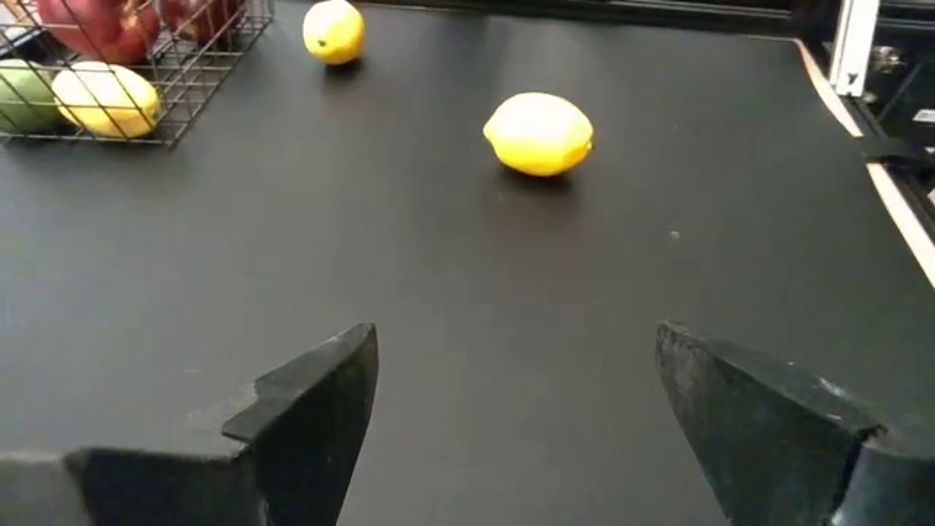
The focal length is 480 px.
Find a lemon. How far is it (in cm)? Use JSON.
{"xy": [102, 100], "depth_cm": 32.7}
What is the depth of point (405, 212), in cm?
30.8
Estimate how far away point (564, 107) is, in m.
0.306
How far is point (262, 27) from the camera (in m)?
0.485
